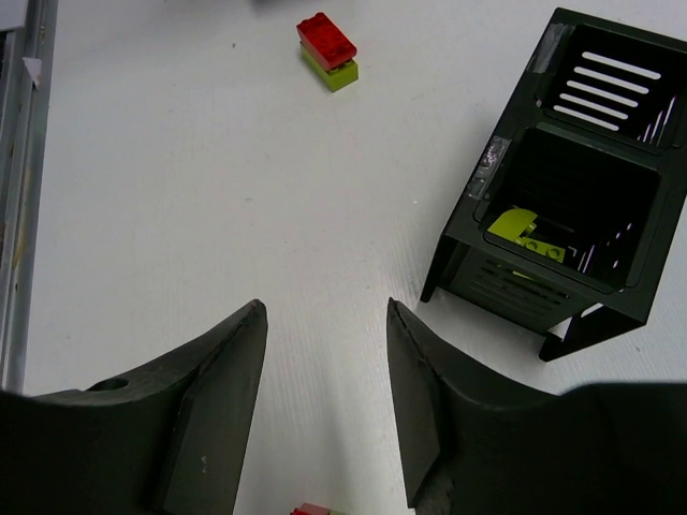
Horizontal side of the fingertips where the black container at (585, 152) appears: right
To line up with the red lego at (325, 42), the gripper should sidestep left.
In this photo, the way the yellow-green lego at (341, 75) must go, left or right, to reach the black container at (585, 152) is right.
Compared with the red lego at (325, 42), the black container at (585, 152) is, in distance from the camera, closer.
